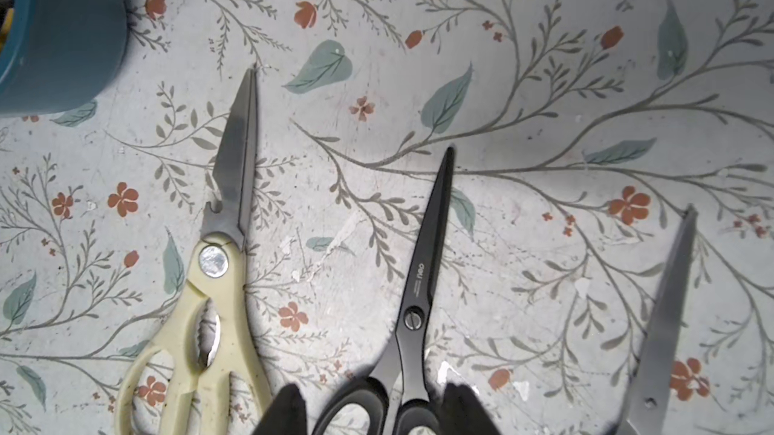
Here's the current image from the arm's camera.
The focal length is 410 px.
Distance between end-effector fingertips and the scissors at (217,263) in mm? 127 mm.
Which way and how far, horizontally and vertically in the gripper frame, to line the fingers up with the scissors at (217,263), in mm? 78 mm left; 35 mm down.
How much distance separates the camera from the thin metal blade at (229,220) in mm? 198 mm.
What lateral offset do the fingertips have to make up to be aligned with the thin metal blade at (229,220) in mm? 74 mm left.
